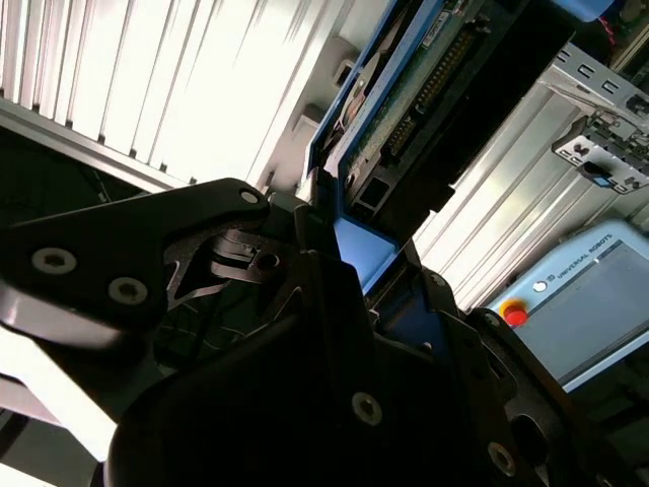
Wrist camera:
please estimate depth for point (212,170)
(Unit: cm)
50.6 centimetres
From the camera's point of view, is point (104,286) or point (619,282) farther away?
point (619,282)
closer one? point (439,333) / point (626,195)
point (439,333)
Judge whether point (437,292) lies more than 8.8 centimetres away from the camera.
yes
